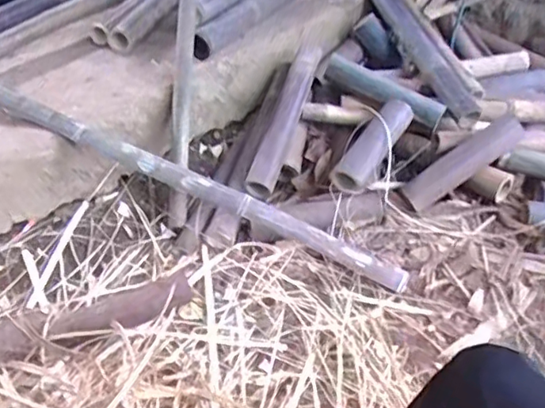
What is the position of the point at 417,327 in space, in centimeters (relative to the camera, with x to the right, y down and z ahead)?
(29.3, 25.2, 116.3)

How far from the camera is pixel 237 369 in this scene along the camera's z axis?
1.088 m

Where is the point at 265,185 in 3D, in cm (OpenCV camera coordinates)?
(-1.6, -4.3, 132.9)

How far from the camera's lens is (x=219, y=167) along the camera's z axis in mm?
1509

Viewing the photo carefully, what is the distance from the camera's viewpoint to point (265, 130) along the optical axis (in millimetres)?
1441

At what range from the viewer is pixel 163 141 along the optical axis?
1443 mm

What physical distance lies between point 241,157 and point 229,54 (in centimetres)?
27.7

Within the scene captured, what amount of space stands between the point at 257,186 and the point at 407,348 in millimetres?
496

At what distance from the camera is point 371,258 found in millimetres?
1272

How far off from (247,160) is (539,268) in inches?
28.59

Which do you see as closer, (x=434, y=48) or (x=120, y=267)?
(x=120, y=267)

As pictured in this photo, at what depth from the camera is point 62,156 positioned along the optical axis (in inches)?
51.15

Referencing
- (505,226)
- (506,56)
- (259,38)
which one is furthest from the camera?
(506,56)

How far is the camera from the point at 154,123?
4.640 feet

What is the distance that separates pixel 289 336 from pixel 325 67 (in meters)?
0.767

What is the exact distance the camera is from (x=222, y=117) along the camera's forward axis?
1.556 m

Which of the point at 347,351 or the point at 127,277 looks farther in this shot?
the point at 127,277

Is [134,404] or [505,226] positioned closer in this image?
[134,404]

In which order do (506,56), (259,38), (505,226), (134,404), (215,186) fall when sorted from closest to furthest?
(134,404)
(215,186)
(505,226)
(259,38)
(506,56)

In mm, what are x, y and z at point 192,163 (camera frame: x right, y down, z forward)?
(-199, -102, 1435)

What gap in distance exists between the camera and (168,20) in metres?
1.603

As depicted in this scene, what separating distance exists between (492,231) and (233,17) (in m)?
0.848

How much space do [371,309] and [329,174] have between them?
15.60 inches
